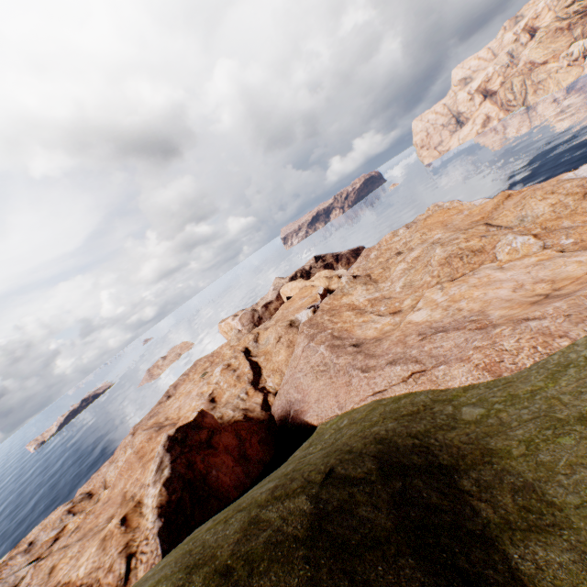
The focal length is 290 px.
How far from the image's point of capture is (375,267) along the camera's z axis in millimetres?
51750

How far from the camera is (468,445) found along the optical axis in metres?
12.6

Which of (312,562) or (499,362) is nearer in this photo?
(312,562)

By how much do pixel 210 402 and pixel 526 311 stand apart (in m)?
39.9

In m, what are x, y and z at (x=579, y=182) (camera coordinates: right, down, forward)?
(29.16, -11.37, 29.95)

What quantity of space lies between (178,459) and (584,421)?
21884mm

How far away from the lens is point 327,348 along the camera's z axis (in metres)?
32.3

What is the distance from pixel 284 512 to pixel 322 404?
1975cm

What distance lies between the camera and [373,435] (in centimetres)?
1574

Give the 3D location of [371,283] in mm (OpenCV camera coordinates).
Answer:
(11817, -1468, 44750)

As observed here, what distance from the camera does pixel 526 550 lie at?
25.2 ft

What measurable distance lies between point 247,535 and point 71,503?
139 ft

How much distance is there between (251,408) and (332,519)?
28.5 meters

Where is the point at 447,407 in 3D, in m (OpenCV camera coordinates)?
(8.85, 6.58, 16.91)

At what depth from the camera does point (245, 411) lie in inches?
1395

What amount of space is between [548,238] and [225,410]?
39.5 metres

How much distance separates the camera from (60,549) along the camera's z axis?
1967 cm

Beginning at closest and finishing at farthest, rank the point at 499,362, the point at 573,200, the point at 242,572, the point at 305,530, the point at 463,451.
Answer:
the point at 242,572 < the point at 305,530 < the point at 463,451 < the point at 499,362 < the point at 573,200

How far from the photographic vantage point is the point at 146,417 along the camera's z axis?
56.3m

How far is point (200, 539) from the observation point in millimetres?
10055

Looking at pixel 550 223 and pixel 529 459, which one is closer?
pixel 529 459

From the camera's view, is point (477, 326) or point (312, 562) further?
point (477, 326)

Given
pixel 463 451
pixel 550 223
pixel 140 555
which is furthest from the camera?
pixel 550 223
